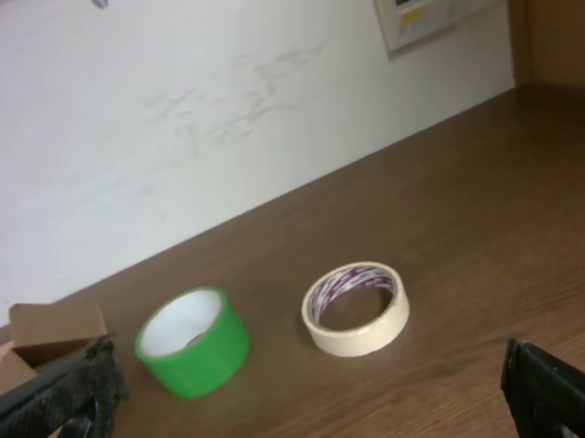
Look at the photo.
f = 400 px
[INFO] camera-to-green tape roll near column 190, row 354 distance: 32 cm
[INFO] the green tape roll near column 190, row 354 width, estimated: 8 cm
